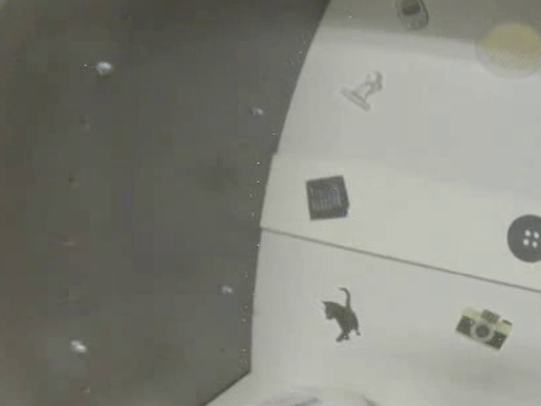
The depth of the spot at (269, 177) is 42.0 cm.
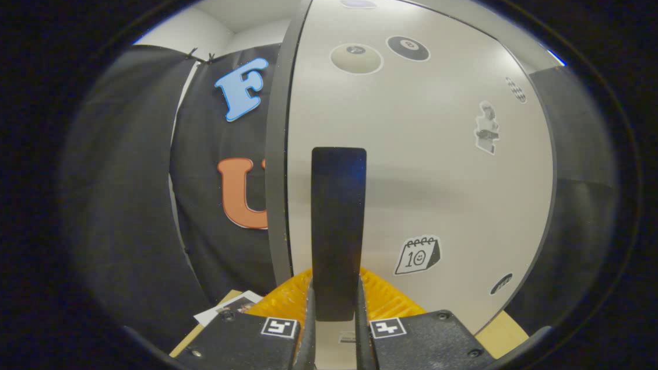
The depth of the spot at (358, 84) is 15.5 cm.
